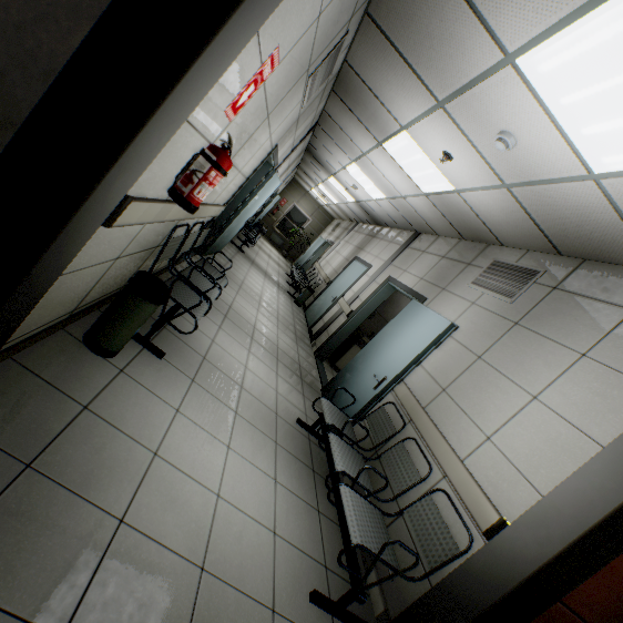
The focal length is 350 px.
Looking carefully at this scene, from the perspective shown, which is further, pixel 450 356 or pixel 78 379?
pixel 450 356

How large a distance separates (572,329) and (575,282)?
0.60 m

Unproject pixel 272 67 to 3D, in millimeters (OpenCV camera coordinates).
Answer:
(-229, -1417, 2048)

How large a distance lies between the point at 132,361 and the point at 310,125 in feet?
17.5

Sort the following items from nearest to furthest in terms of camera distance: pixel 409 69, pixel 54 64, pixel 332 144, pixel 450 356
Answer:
pixel 54 64, pixel 409 69, pixel 450 356, pixel 332 144

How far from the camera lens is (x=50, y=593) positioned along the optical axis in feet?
4.37

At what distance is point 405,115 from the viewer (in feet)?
12.7

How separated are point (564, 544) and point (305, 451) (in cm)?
228

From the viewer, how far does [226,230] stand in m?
6.46

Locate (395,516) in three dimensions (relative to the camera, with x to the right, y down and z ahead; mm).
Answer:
(720, 1764, 3074)

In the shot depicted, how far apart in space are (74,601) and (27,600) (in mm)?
167

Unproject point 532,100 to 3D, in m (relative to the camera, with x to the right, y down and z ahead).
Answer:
(1.46, -1.40, 2.35)

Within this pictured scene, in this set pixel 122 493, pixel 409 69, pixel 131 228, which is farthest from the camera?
pixel 409 69

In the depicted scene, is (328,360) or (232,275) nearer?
(232,275)

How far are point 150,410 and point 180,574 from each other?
106 centimetres

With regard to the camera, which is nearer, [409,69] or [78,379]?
[78,379]

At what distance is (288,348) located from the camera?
622 cm

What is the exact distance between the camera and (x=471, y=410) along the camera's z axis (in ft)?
10.6

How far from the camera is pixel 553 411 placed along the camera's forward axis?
2642 mm

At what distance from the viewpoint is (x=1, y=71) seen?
120 centimetres

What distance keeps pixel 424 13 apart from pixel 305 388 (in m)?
4.34

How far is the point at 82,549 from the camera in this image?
1.52 m

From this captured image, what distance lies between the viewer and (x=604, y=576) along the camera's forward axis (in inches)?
84.5
